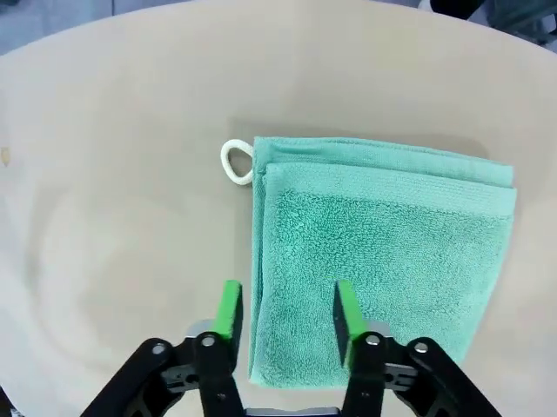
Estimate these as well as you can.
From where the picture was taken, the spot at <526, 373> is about 23.3 cm away.
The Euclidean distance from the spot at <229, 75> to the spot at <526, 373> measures 39.9 cm.
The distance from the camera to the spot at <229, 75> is 18.2 cm.
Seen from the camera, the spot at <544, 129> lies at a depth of 16.8 cm.
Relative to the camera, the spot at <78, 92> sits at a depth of 19.2 cm.
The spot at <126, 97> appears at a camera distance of 19.1 cm.
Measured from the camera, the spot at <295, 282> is 19.6 cm away.
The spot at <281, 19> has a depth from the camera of 16.9 cm.
